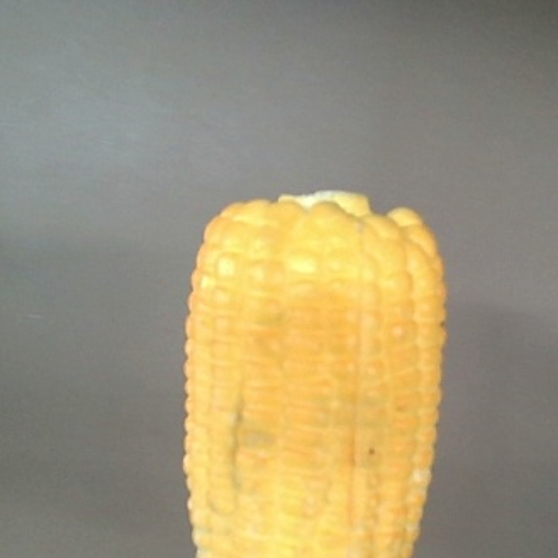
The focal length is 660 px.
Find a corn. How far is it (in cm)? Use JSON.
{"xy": [316, 333], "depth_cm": 11.4}
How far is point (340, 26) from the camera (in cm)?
35.1
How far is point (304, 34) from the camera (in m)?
0.35
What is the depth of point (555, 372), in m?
0.37
